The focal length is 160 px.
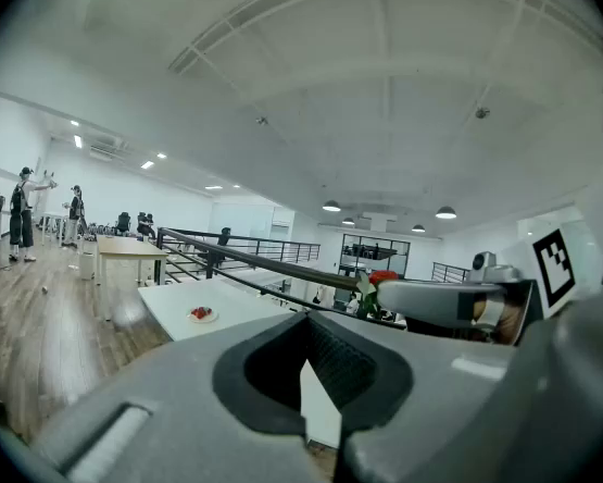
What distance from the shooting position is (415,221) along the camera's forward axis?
6.733 meters

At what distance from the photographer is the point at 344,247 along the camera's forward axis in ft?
28.319

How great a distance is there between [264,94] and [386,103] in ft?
7.382

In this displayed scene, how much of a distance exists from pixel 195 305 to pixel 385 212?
801.7 centimetres

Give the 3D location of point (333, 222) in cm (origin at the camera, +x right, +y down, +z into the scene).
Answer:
(168.2, -101.6, 859.1)

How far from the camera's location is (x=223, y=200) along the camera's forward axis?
7.253 meters

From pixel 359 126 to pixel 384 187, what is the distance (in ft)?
9.762

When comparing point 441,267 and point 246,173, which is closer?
point 246,173

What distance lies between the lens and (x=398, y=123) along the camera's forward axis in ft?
8.645

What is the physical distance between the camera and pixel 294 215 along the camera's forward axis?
650.4cm

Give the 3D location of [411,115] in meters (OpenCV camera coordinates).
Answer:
(2.158, -2.445, 2.328)

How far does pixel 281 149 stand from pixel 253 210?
3.283 m

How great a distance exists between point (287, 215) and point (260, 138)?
343.0cm

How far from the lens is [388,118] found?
2.586 m

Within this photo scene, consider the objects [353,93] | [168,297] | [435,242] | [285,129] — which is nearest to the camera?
[168,297]

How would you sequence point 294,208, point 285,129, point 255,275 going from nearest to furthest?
point 285,129 → point 255,275 → point 294,208

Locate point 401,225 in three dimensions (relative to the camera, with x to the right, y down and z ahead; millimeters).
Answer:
(4748, -713, 7028)

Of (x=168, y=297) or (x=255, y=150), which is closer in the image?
(x=168, y=297)

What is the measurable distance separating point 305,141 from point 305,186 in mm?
2248

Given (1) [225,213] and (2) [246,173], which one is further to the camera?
(1) [225,213]

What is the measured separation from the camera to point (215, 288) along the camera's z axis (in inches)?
42.81

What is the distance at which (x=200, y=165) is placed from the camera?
256.0 centimetres

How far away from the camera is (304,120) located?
3.127 metres
